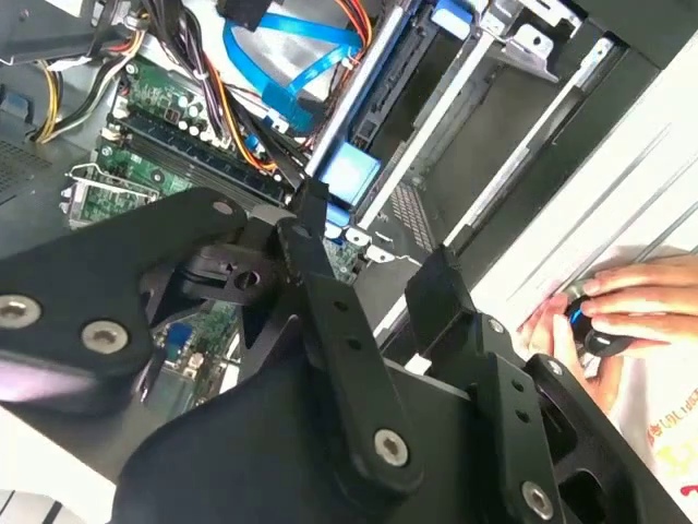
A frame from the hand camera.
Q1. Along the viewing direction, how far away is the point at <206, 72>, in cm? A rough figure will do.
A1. 27 centimeters

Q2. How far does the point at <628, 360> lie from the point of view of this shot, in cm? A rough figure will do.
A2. 62 centimeters

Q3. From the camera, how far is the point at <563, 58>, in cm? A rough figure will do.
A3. 18 centimeters

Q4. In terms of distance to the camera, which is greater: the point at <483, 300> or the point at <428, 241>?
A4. the point at <483, 300>

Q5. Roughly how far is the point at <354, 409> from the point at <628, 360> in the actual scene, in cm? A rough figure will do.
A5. 69 centimeters

